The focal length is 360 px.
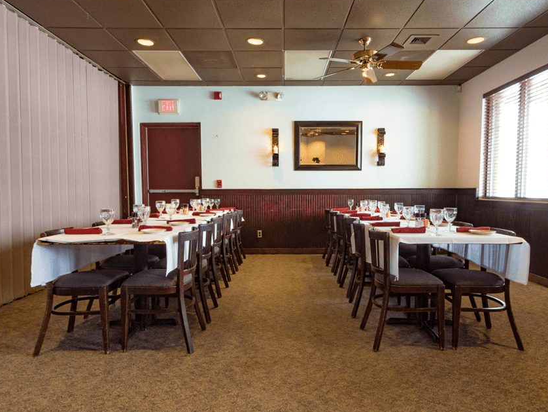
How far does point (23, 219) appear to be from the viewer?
3.97 metres

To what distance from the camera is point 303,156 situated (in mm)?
6715

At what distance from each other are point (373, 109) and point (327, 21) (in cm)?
287

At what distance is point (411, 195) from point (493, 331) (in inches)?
163

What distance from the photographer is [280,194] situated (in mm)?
6747

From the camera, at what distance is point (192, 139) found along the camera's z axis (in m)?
6.84

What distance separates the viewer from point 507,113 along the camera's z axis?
17.3 ft

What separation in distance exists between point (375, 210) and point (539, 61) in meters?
2.78

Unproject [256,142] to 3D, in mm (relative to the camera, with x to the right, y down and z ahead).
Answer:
(-328, -1190, 6744)

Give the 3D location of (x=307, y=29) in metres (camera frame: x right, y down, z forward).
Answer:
(0.41, -2.10, 4.26)

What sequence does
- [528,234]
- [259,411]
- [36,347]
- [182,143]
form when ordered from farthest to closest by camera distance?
1. [182,143]
2. [528,234]
3. [36,347]
4. [259,411]

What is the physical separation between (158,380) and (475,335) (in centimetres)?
235

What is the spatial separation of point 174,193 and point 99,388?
5062 millimetres

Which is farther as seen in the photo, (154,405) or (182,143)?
(182,143)

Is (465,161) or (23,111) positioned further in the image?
(465,161)

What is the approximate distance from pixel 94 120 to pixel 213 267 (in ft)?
11.1

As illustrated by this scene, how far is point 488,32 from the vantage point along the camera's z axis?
14.2 feet

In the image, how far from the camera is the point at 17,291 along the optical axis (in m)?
3.93

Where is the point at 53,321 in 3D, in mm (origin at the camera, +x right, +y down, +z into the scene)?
(-1956, 1031, 3240)

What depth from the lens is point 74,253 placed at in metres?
2.99

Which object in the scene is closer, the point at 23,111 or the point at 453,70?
the point at 23,111

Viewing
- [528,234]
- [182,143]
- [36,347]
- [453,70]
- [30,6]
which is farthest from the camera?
[182,143]

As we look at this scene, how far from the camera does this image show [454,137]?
21.7 ft
